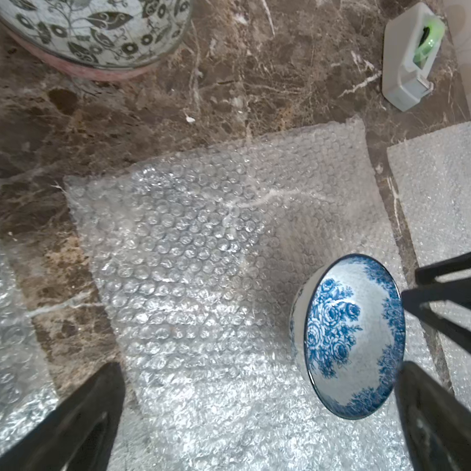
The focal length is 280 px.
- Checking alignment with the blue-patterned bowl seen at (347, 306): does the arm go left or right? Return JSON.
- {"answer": "right"}
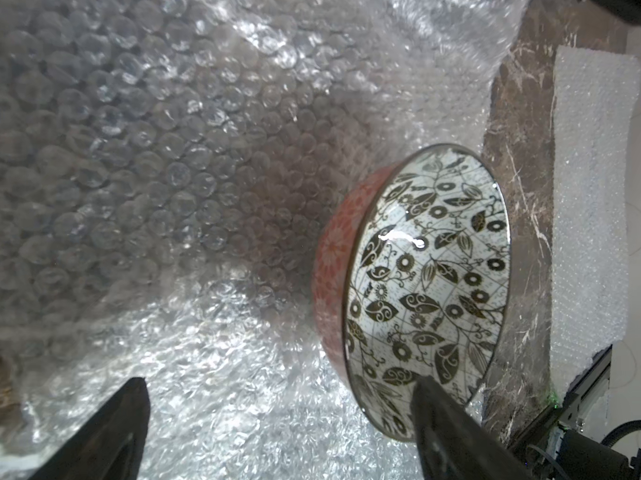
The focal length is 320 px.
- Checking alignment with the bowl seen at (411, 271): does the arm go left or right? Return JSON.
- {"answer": "right"}
